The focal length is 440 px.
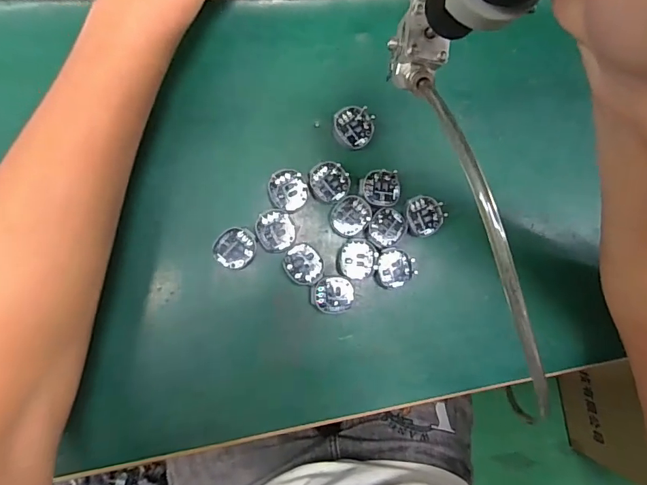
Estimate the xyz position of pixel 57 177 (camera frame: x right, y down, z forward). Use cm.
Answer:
(-12.4, -3.1, 22.2)

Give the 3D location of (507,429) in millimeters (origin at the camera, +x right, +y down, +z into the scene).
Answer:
(491, 498, 1142)

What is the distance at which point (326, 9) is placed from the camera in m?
0.317

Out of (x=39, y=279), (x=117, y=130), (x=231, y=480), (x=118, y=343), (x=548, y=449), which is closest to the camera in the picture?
(x=39, y=279)

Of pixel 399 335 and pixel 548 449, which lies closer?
pixel 399 335

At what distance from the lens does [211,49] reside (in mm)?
305

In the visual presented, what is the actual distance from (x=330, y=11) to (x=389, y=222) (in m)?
0.157

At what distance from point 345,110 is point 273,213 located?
88mm

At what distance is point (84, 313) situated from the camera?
240mm

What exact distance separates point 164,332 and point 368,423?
31.0 centimetres

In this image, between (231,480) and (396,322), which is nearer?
(396,322)

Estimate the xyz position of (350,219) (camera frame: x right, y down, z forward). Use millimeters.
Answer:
(19, -16, 304)

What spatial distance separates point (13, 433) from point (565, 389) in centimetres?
119.3

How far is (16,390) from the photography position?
0.695ft

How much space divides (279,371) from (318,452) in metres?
0.258

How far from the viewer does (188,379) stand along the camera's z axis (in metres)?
0.299

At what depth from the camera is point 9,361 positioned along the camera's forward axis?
0.689 feet

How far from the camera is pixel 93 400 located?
289mm

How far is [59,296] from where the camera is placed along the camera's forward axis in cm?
22.6

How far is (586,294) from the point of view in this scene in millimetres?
315

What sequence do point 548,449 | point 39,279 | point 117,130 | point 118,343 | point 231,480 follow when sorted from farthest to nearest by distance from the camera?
point 548,449 → point 231,480 → point 118,343 → point 117,130 → point 39,279

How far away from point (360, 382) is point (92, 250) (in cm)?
18.4

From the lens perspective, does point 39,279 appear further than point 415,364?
No
